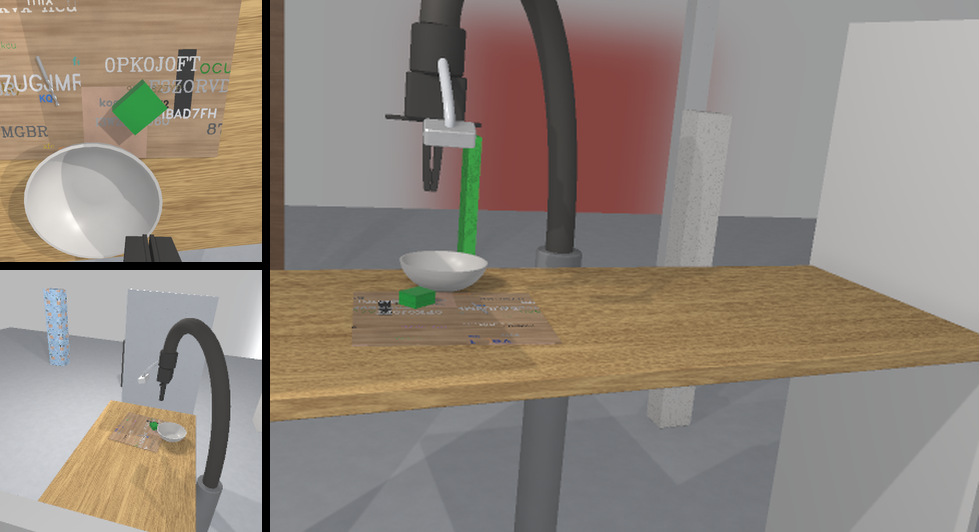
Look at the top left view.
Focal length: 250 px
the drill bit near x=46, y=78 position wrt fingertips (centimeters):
left 7.9, up 4.1, forward 16.4
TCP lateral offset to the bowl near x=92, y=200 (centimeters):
left 3.8
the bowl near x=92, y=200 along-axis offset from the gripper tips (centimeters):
16.0
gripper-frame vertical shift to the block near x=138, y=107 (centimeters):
up 1.7
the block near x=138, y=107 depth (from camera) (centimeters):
23.5
